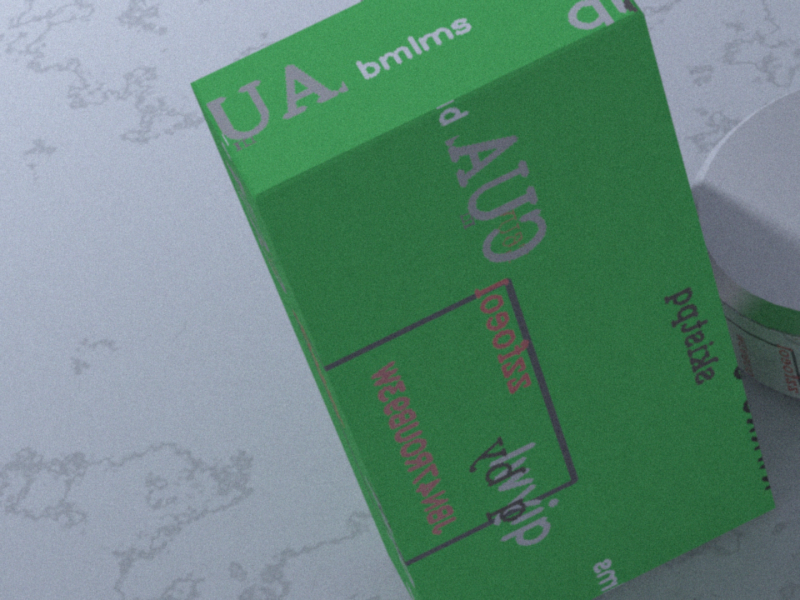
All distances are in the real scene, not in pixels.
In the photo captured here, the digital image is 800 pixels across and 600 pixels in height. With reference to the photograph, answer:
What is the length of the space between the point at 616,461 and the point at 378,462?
0.062 m

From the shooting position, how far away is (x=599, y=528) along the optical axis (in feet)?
2.503

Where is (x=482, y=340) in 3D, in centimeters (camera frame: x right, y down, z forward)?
(1.8, 0.9, 70.5)

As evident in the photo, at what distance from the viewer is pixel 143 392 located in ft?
2.814

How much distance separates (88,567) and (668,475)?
6.15 inches

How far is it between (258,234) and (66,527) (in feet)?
0.543

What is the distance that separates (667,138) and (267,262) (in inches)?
3.61

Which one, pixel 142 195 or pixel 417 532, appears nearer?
pixel 417 532

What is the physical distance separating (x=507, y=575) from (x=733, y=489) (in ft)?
0.190

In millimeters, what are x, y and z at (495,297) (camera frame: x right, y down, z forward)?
(20, -1, 698)

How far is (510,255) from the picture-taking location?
69.1cm

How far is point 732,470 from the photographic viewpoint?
2.518 feet

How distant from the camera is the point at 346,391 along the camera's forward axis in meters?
0.699

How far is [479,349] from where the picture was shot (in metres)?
0.707

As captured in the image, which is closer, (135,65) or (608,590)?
(608,590)

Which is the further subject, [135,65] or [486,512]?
[135,65]

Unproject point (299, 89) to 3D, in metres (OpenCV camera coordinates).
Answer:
(-0.020, -0.043, 0.669)

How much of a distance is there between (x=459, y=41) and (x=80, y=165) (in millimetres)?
271

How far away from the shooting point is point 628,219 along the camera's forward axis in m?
0.698

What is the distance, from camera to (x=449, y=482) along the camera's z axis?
0.732m

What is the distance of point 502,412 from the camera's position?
72.3 centimetres
